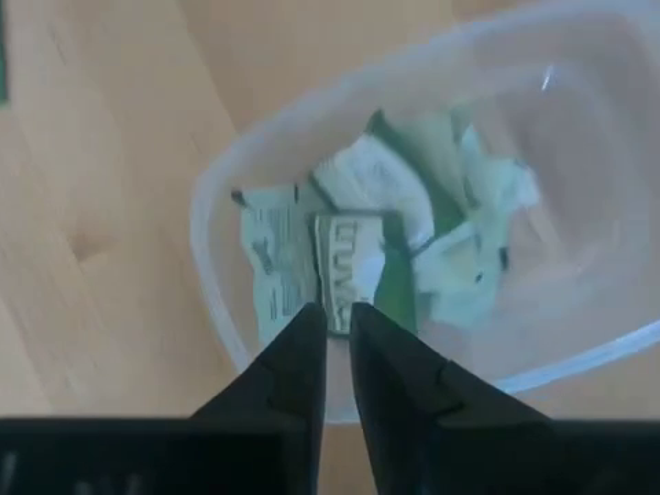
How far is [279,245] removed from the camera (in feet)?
0.511

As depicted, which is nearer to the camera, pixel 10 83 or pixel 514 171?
pixel 514 171

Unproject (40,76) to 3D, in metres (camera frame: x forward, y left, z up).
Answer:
(0.193, 0.133, 0.079)

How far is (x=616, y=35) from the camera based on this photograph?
0.518 feet

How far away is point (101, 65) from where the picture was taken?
7.42 inches

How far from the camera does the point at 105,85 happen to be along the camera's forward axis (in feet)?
0.620

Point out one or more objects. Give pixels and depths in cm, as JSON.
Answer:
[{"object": "bin", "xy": [627, 179], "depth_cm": 16.2}]

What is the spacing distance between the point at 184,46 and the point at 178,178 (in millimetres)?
55

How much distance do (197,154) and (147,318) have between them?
0.077 meters

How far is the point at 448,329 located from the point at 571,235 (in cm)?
5.5

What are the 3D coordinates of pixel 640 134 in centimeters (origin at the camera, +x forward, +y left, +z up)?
(15.9, -10.6, 3.9)

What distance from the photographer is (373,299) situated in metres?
0.157

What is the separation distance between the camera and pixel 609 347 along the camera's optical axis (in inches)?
4.96

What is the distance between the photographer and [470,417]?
55 millimetres

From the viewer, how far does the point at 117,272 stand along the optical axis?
19.6 cm

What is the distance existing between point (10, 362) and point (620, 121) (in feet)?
0.928

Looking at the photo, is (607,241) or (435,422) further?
(607,241)

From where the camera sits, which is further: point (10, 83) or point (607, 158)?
point (10, 83)
